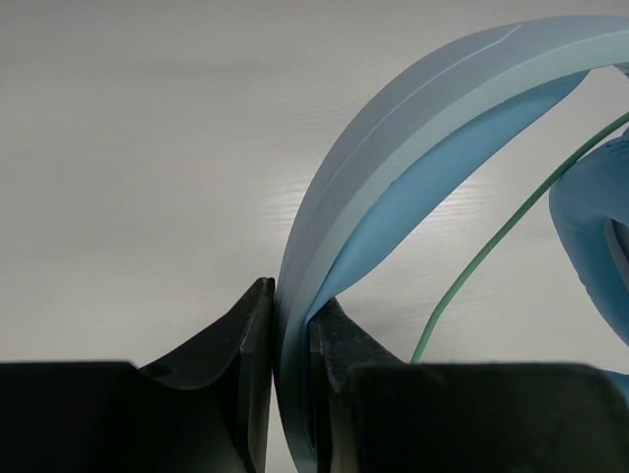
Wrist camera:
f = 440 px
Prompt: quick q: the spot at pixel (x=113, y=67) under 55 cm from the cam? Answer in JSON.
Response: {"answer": true}

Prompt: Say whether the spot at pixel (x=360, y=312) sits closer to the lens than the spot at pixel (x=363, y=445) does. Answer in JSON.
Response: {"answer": false}

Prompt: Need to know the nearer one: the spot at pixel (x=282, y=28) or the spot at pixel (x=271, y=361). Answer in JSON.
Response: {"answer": "spot at pixel (x=271, y=361)"}

